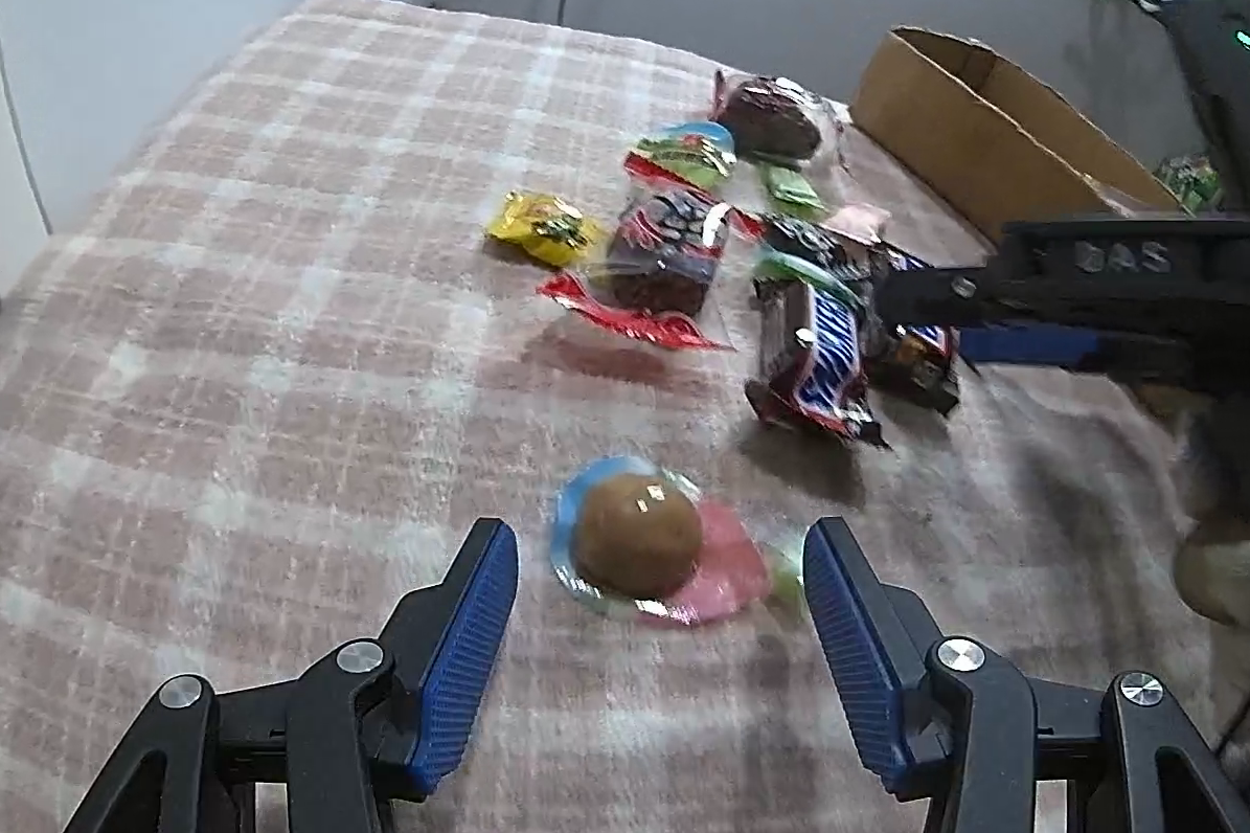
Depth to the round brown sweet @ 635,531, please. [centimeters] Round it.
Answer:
13 cm
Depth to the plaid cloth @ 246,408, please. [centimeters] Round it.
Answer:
14 cm
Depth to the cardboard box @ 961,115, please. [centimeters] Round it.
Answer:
29 cm
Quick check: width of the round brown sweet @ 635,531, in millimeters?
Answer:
27 mm
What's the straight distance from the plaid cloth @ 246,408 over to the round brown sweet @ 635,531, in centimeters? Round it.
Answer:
10 cm
